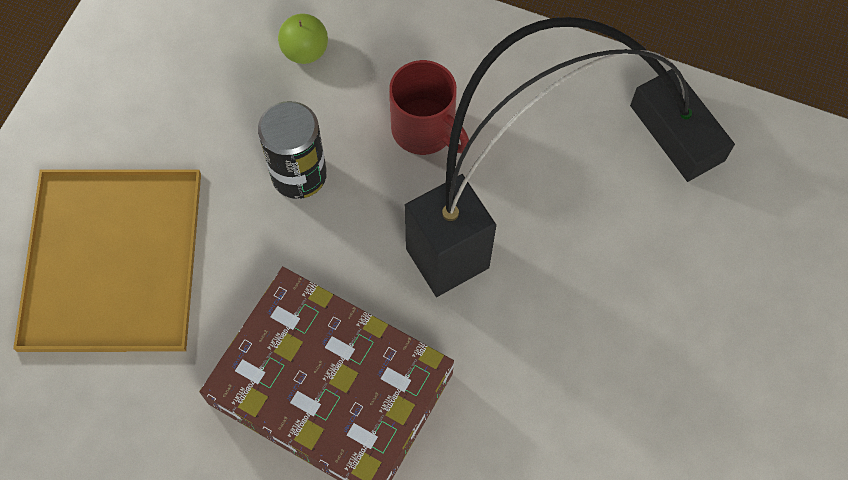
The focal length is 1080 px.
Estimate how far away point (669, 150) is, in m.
1.286
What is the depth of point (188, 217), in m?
1.262
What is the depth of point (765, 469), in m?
1.157
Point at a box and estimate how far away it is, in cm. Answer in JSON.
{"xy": [328, 381], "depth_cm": 113.4}
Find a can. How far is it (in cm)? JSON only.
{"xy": [293, 149], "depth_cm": 116.4}
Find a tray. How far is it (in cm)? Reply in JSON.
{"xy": [109, 262], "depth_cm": 124.1}
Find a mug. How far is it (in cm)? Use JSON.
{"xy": [423, 99], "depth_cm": 132.3}
